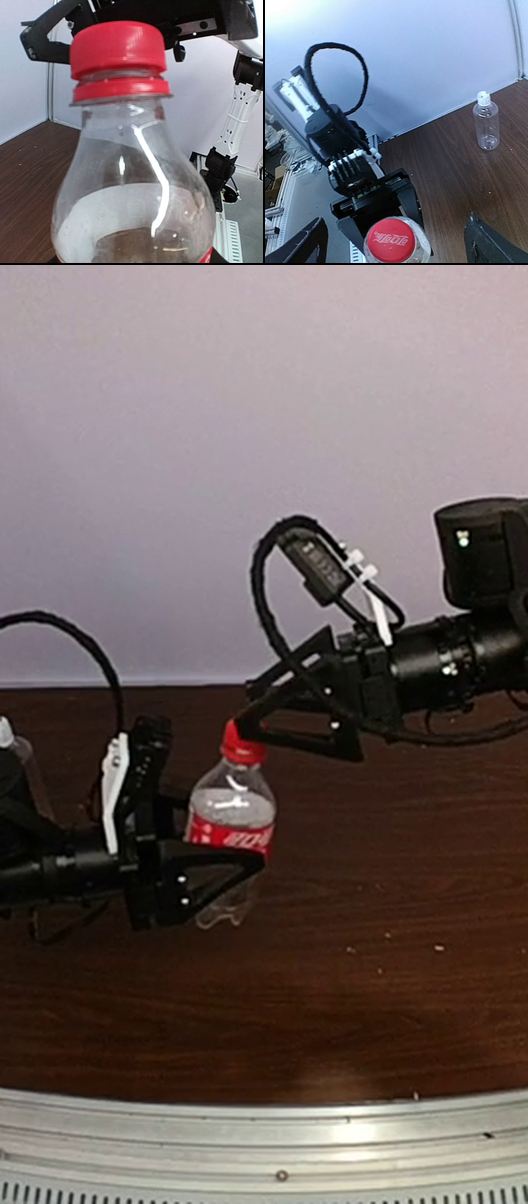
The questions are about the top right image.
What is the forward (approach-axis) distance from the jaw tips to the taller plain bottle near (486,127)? That'd be 13.7 in.
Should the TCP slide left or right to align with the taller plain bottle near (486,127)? Right, as far as I can tell.
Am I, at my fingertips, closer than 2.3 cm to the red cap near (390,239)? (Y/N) Y
